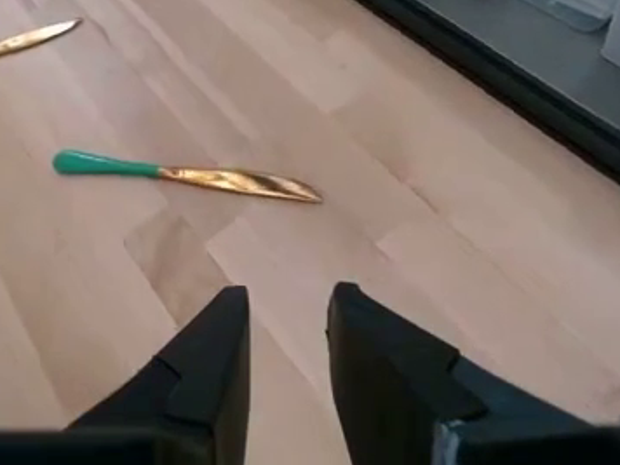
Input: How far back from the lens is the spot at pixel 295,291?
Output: 0.382 m
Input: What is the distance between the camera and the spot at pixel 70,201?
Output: 0.439 m
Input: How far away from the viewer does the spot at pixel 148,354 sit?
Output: 0.371 m
